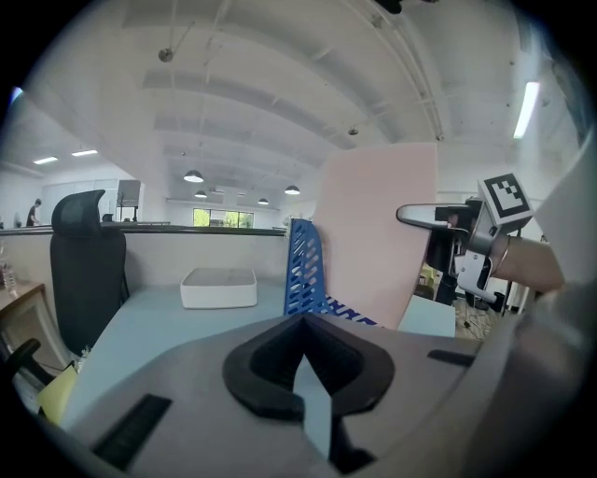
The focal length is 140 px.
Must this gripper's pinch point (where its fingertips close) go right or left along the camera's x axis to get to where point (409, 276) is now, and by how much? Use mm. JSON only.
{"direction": "right", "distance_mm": 153}

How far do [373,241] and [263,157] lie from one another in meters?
4.731

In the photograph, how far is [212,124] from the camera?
2.471 m

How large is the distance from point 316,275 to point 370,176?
21.8 centimetres

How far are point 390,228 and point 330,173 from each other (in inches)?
7.14

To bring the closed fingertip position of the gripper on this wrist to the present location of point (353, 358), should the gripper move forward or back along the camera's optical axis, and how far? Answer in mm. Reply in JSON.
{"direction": "back", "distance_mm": 54}

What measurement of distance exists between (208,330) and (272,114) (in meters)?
3.784

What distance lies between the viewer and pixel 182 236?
0.487 meters

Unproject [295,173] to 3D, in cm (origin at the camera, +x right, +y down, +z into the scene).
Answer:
(-22.0, -250.3, 490.2)

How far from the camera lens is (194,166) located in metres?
3.768

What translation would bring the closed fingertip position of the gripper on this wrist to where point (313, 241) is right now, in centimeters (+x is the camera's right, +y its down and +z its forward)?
(1.8, -5.3, 17.5)

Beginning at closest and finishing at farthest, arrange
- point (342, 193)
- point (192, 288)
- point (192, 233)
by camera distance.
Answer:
1. point (342, 193)
2. point (192, 288)
3. point (192, 233)

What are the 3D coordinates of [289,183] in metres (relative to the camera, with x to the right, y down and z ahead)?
(-0.464, -2.312, 5.415)

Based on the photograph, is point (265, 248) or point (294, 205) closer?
point (265, 248)

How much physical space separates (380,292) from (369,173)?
0.698ft

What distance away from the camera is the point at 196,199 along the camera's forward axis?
201.65 inches

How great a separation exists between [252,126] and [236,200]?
319.1 cm

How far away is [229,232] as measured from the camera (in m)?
0.606

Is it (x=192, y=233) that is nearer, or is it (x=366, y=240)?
(x=366, y=240)

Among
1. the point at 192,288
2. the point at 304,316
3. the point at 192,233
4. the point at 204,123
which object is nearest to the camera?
the point at 304,316

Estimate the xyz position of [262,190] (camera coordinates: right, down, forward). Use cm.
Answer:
(-166.1, -215.6, 576.5)

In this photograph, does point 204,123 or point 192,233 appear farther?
point 204,123

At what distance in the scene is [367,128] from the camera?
8.354 ft

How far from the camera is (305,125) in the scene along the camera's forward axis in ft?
9.142

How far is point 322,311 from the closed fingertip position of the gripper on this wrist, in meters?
0.182

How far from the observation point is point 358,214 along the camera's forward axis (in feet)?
0.806

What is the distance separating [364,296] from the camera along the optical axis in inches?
8.39
